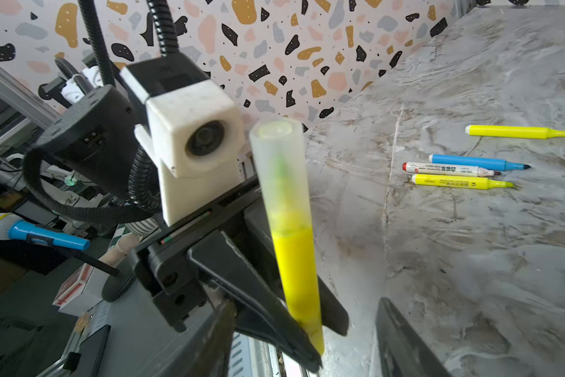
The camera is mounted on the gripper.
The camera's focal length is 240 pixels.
On the horizontal axis of the image, the blue pen at x=493, y=164 is positioned relative to the gripper on the right.
The correct sideways move for the gripper to line up with the yellow pen at x=476, y=131 is to the right.
